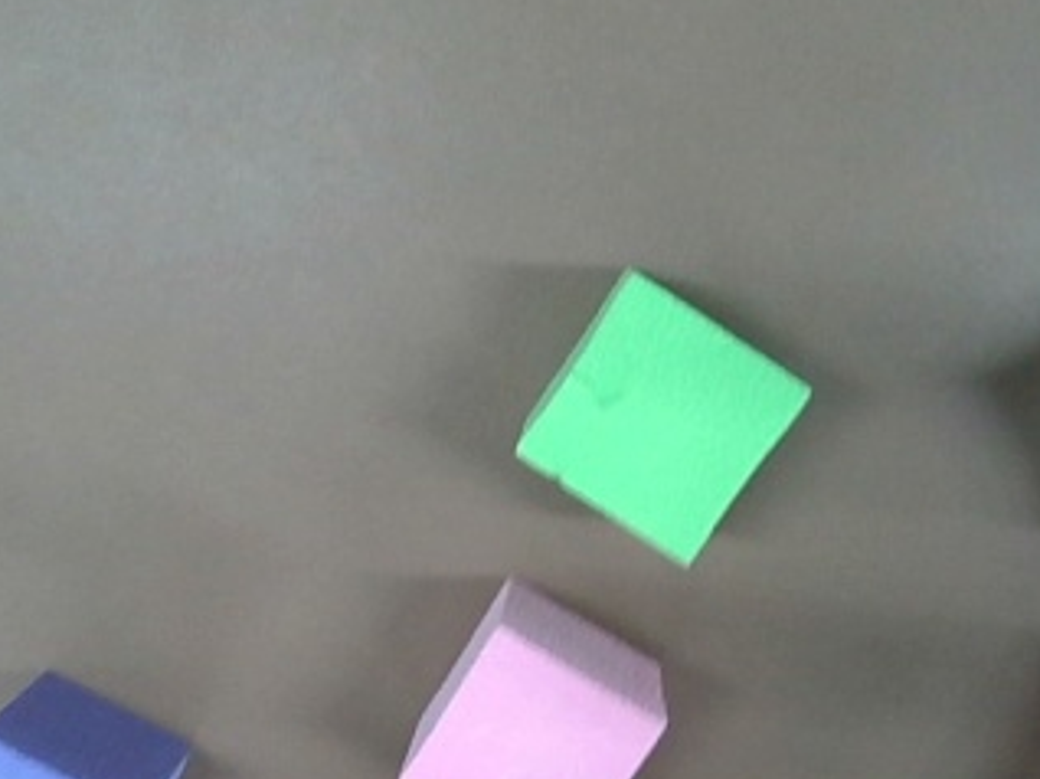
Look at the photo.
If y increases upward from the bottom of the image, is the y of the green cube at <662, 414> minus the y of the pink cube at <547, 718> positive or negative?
positive
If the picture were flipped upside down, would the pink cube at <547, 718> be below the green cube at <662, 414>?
no
